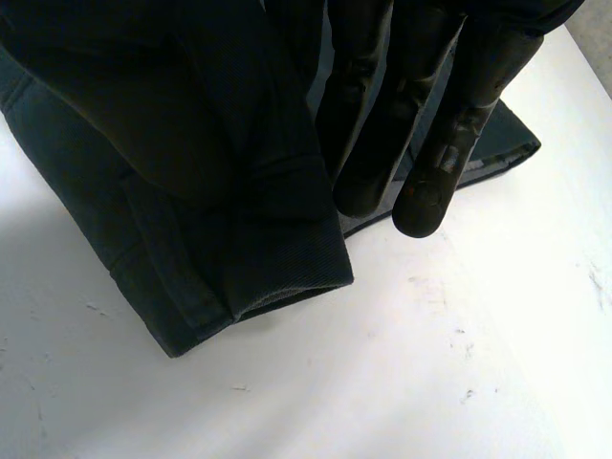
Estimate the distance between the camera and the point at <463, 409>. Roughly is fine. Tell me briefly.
I'd say 0.20 metres.

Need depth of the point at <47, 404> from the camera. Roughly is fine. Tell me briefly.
The depth is 0.12 metres.

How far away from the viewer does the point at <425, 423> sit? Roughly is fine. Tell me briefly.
It's roughly 0.19 metres from the lens.

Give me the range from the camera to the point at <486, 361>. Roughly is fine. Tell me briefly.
Estimated at 0.23 metres.

